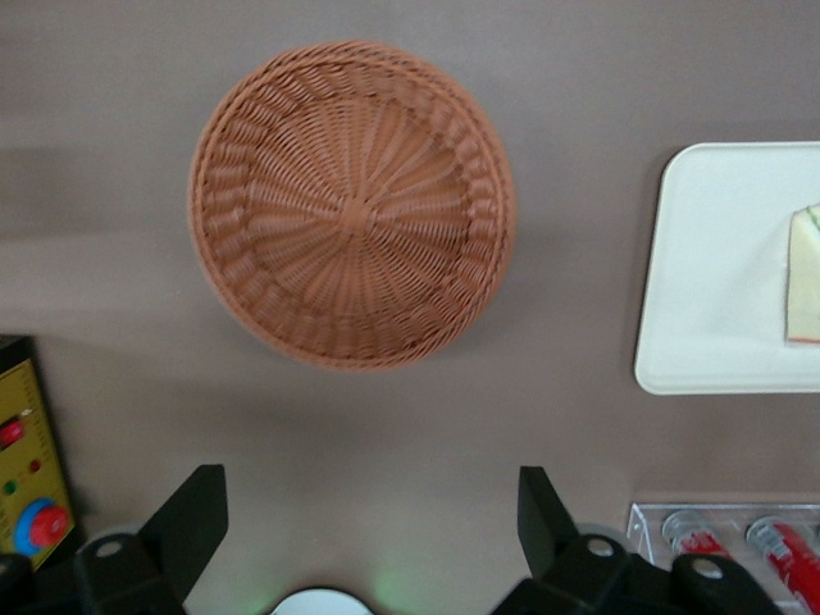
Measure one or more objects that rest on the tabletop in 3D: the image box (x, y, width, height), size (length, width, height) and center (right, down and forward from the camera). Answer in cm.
brown wicker basket: [190, 41, 325, 329], [28.0, 27.9, 6.2], [-5.2, -8.4, 46.9] cm

